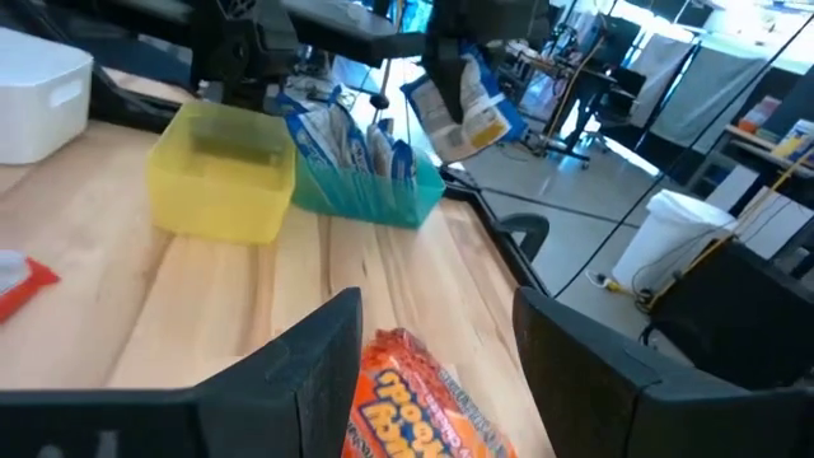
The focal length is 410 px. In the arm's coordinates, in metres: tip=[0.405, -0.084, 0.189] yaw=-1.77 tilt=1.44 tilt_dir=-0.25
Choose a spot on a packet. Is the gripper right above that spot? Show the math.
Packet: pixel (483, 129)
Spot straight below the gripper: below the picture
Gap right in the picture ≈ 0.080 m
Gap up in the picture ≈ 0.328 m
Picture right, in the arm's axes = (cos(yaw), sin(yaw)) = (cos(-1.77), sin(-1.77)) = (-0.198, -0.980)
Picture up, in the arm's axes = (-sin(yaw), cos(yaw)) = (0.980, -0.198)
Move = gap right × picture right + gap up × picture up = 0.080 × (-0.198, -0.980) + 0.328 × (0.980, -0.198) = (0.306, -0.143) m
Target = tip + move = (0.405, -0.084) + (0.306, -0.143) = (0.711, -0.227) m
Length of the move = √(0.306² + (-0.143)²) = 0.338 m
Lined up (within 0.02 m)? 0.338 ≥ 0.02, so no
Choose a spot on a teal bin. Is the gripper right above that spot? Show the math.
Teal bin: pixel (372, 195)
Spot straight below the gripper: below the picture
Gap right in the picture ≈ -0.002 m
Gap up in the picture ≈ 0.359 m
Picture right, in the arm's axes = (cos(yaw), sin(yaw)) = (cos(-1.77), sin(-1.77)) = (-0.198, -0.980)
Picture up, in the arm's axes = (-sin(yaw), cos(yaw)) = (0.980, -0.198)
Move = gap right × picture right + gap up × picture up = -0.002 × (-0.198, -0.980) + 0.359 × (0.980, -0.198) = (0.352, -0.069) m
Target = tip + move = (0.405, -0.084) + (0.352, -0.069) = (0.757, -0.153) m
Length of the move = √(0.352² + (-0.069)²) = 0.359 m
Lined up (within 0.02 m)? 0.359 ≥ 0.02, so no
